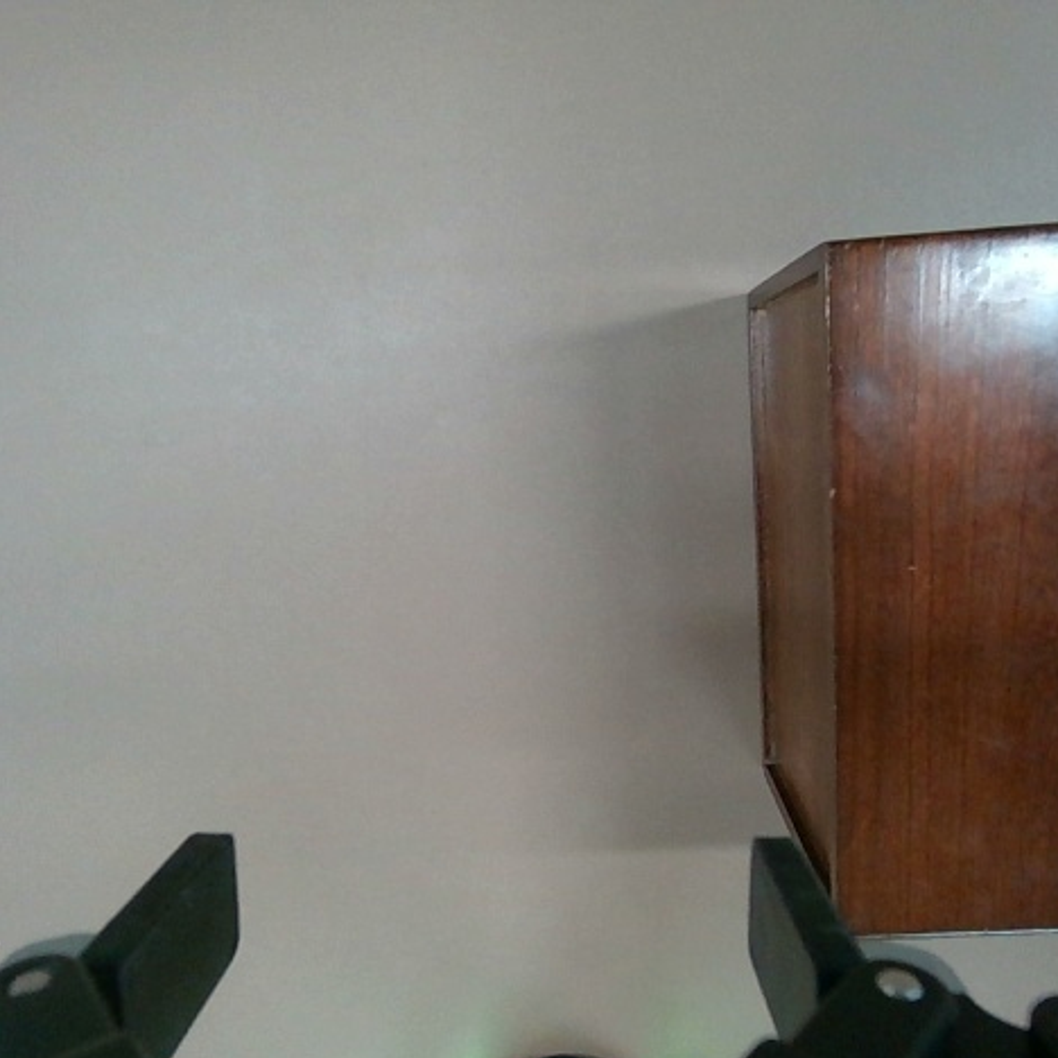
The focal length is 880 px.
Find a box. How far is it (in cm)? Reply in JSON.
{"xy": [1038, 568], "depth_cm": 40.7}
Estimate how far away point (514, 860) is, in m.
0.679
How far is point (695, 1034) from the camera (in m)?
0.697
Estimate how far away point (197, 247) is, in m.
0.611
